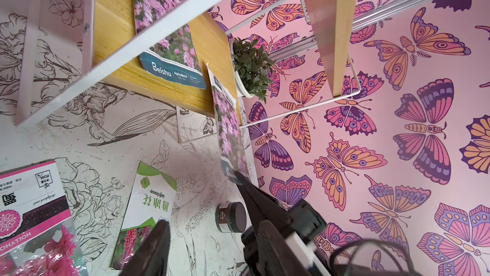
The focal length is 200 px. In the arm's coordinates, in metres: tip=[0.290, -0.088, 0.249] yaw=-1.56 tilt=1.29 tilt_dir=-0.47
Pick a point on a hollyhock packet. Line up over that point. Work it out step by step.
Hollyhock packet: at (15, 254)
Spot straight below the gripper: (22, 241)
Error right in the image ≈ -0.001 m
Error up in the image ≈ -0.011 m
Image right, in the arm's axes = (cos(yaw), sin(yaw)) = (cos(-1.56), sin(-1.56)) = (0.011, -1.000)
Image up, in the arm's axes = (-sin(yaw), cos(yaw)) = (1.000, 0.011)
Move = error right × image right + error up × image up = -0.001 × (0.011, -1.000) + (-0.011) × (1.000, 0.011) = (-0.011, 0.001) m
Target = tip + move = (0.290, -0.088) + (-0.011, 0.001) = (0.279, -0.087) m
Length of the move = √((-0.011)² + 0.001²) = 0.011 m
Already lined up (within 0.02 m)? 0.011 < 0.02, so yes
